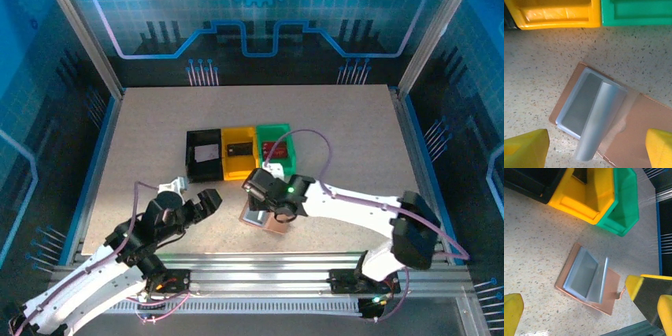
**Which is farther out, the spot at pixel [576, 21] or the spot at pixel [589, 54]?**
the spot at pixel [589, 54]

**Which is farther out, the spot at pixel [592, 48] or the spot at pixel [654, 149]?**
the spot at pixel [592, 48]

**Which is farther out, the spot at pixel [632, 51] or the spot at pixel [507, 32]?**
the spot at pixel [507, 32]

